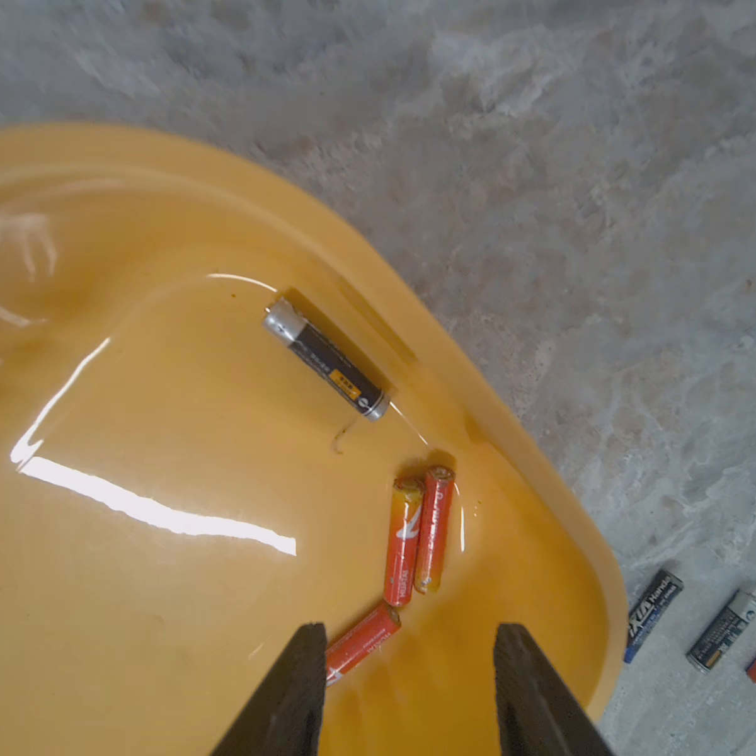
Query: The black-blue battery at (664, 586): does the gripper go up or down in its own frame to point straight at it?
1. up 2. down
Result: 2.
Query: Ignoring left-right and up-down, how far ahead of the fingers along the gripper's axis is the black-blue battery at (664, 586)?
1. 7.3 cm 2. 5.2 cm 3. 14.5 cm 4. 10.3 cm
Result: 1.
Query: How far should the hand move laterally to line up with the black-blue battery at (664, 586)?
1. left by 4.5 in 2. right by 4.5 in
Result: 2.
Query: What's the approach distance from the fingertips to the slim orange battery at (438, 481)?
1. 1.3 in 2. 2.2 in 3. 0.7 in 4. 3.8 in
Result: 2.
